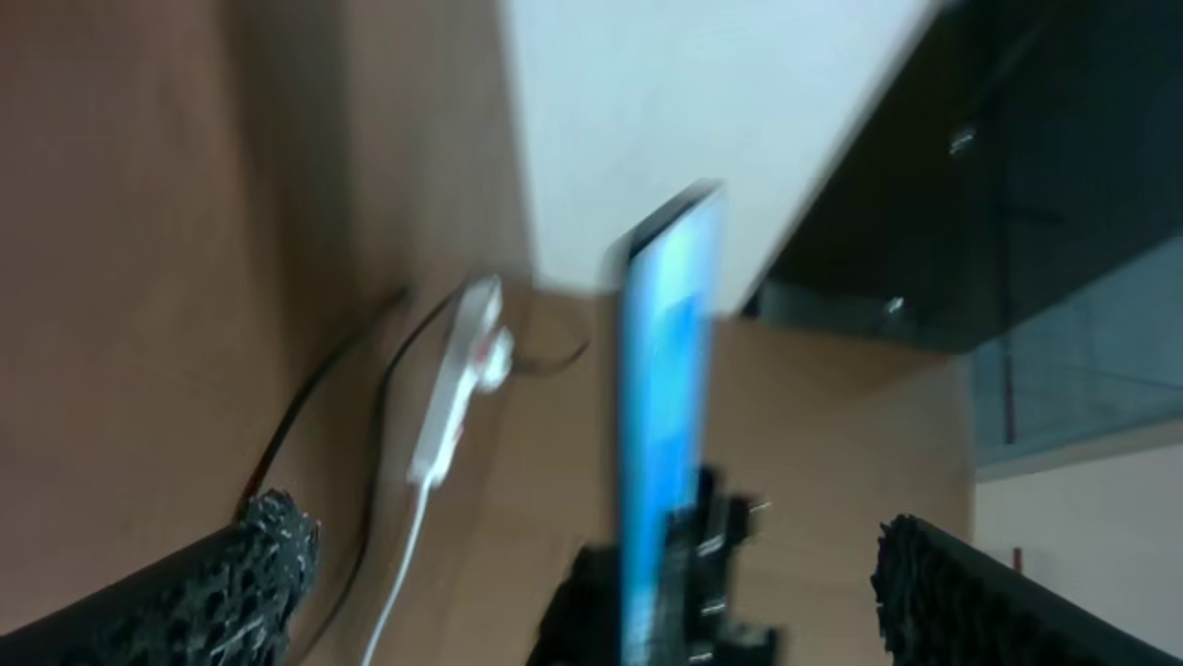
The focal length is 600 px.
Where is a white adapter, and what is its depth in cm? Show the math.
Location: (474, 369)
Edge pixels: (440, 481), (499, 282)
Span in the image = sqrt((499 - 440)**2 + (481 - 282)**2) = 208 px
Real span ~ 21.2 cm
Depth = focal length * real span / span in the image = 600 * 21.2 / 208 = 61.2 cm
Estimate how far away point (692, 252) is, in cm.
17.3
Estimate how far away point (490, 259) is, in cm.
72.3
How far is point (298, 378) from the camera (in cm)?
33.0
